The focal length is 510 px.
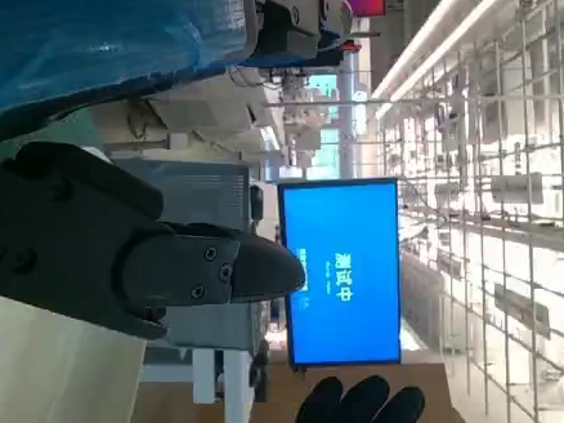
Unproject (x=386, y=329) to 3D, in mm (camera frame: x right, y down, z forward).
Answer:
(306, 342, 1512)

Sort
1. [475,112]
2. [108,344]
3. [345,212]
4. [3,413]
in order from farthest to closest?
[475,112] → [345,212] → [108,344] → [3,413]

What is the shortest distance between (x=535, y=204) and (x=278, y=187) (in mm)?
3174

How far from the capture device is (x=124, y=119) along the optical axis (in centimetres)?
273.7

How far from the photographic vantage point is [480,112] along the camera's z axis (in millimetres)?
4622

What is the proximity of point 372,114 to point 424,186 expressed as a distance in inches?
36.34

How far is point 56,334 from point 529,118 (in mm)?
4329

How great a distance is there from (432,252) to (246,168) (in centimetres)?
454.7

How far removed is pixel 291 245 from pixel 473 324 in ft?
12.431

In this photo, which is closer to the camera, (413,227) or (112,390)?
(112,390)

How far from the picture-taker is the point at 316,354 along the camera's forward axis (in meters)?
1.532

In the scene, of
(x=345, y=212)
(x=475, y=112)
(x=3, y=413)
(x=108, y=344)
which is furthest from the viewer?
(x=475, y=112)

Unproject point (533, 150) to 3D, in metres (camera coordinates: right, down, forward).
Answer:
(1.956, -0.479, 3.961)

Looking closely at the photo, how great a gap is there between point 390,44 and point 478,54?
2.729 ft

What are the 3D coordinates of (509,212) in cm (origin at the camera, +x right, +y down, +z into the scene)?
(191.5, 0.1, 433.0)

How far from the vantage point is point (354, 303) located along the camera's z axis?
59.30 inches

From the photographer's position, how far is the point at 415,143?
17.367 feet

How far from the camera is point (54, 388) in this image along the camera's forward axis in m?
0.388

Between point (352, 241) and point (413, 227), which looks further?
point (413, 227)

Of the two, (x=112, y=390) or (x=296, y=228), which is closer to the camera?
(x=112, y=390)

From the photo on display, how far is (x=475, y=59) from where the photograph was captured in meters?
4.649

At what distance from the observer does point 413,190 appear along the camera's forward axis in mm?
5358

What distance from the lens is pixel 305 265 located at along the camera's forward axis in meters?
1.494
